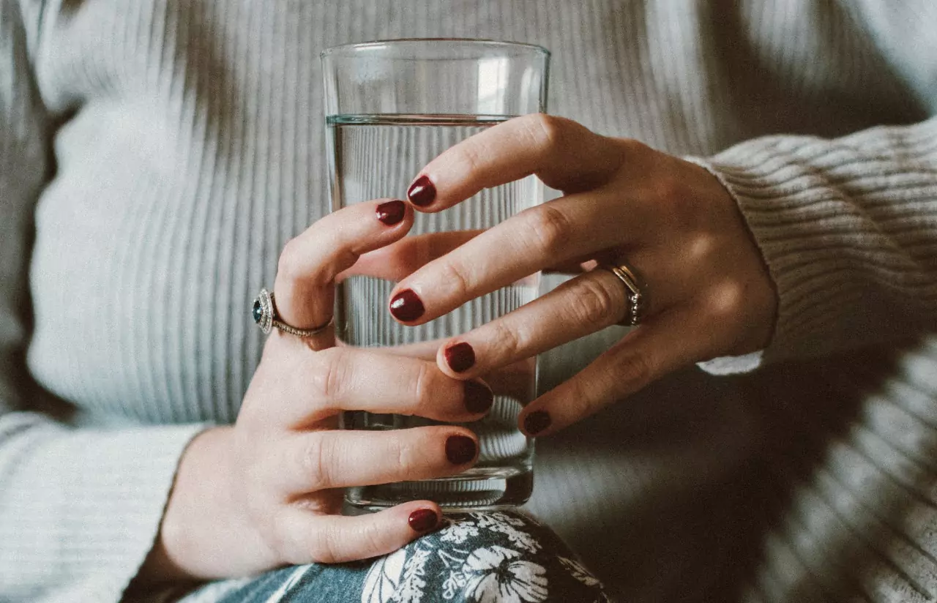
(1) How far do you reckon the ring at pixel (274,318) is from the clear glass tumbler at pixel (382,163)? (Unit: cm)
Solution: roughly 6.2cm
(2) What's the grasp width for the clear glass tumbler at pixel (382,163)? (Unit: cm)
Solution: roughly 6.0cm
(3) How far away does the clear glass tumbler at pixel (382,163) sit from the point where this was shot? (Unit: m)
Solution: roughly 0.281m
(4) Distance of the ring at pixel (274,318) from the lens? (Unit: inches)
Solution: roughly 12.0in
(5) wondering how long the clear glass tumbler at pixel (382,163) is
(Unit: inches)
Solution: roughly 5.4in
